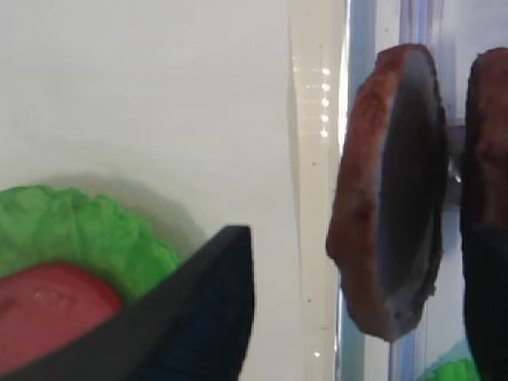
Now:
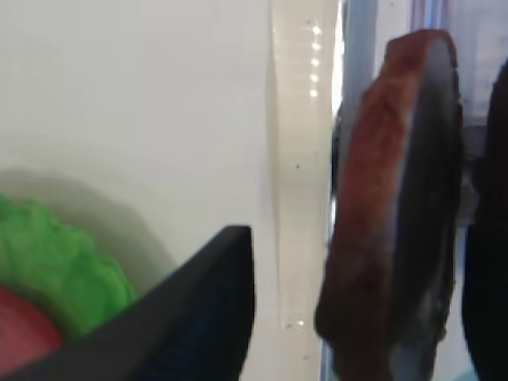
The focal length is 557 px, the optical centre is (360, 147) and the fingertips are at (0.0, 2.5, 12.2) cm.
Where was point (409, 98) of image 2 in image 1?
[390, 88]
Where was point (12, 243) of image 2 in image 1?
[84, 230]
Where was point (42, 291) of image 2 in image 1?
[108, 269]
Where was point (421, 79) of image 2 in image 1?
[400, 76]
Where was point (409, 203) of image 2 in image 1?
[392, 162]
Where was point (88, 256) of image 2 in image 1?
[147, 239]
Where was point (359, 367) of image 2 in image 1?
[359, 284]
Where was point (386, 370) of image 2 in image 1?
[375, 282]
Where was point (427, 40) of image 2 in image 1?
[406, 50]
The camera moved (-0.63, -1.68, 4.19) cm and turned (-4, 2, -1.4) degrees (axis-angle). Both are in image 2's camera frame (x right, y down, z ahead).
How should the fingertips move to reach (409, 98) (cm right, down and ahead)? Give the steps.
In image 1: (390, 88)
Lens distortion: small
Without the rotation = (390, 88) rotated by (4, -2, 1.4) degrees = (373, 49)
Disparity in y = 49 - 98 = -49 px
Pixels from centre = 49 - 147 = -98 px
Depth = (focal length × move down - pixels from centre × move ahead) / disparity = (557 × (-1.68) - (-98) × 4.19) / (-49) = (-935.76 - (-410.62)) / (-49) = -525.14 / (-49) = 10.7 cm
Right of the camera = (x - centre x) × depth / focal length = (409 - 360) × 10.7 / 557 = 0.9 cm
Down from the camera = (y - centre y) × depth / focal length = (98 - 147) × 10.7 / 557 = -0.9 cm
Offset = (right, down, depth) - fingertips = (0.9, -0.9, 10.7) - (0.0, 2.5, 12.2) = (0.9, -3.4, -1.5) cm
Would the fingertips close on that exact spot? no
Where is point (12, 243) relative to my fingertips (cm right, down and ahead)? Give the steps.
In image 1: (84, 230)
Lens distortion: small
Without the rotation = (84, 230) rotated by (4, -2, 1.4) degrees = (60, 185)
Disparity in y = 185 - 243 = -58 px
Pixels from centre = 185 - 147 = 38 px
Depth = (focal length × move down - pixels from centre × move ahead) / disparity = (557 × (-1.68) - 38 × 4.19) / (-58) = (-935.76 - 159.22) / (-58) = -1094.98 / (-58) = 18.9 cm
Right of the camera ≈ -11.6 cm
Down from the camera ≈ 3.2 cm
Offset = (right, down, depth) - fingertips = (-11.6, 3.2, 18.9) - (0.0, 2.5, 12.2) = (-11.6, 0.7, 6.7) cm
Would the fingertips close on that exact spot? no
